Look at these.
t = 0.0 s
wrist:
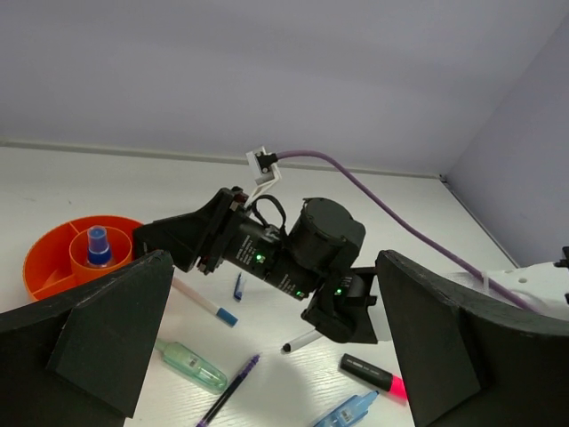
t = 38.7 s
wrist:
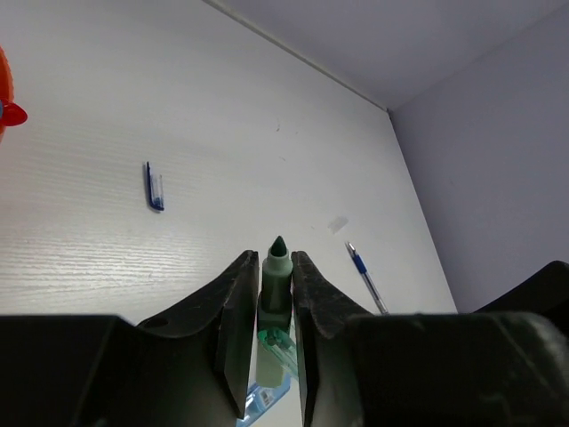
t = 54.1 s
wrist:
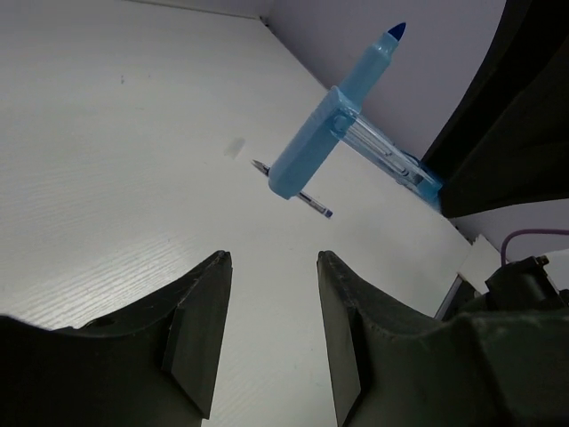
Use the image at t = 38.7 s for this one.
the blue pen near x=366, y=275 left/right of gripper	Right
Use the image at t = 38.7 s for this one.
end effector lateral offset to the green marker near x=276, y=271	0.2 cm right
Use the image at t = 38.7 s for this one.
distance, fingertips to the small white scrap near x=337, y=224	39.4 cm
